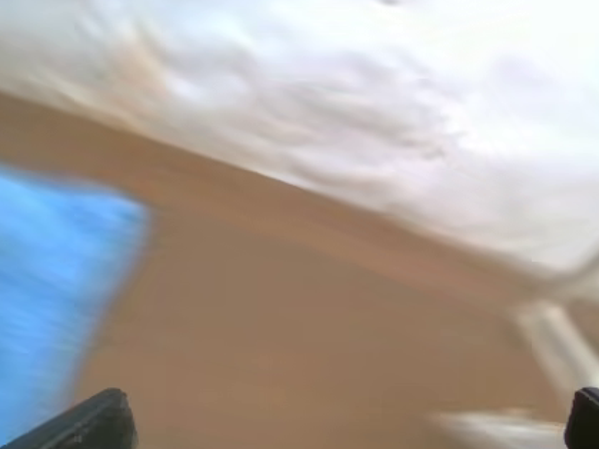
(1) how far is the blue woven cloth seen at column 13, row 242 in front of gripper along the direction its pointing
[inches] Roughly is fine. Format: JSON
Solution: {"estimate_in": 8}
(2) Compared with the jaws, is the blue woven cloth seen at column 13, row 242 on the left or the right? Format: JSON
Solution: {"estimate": "left"}
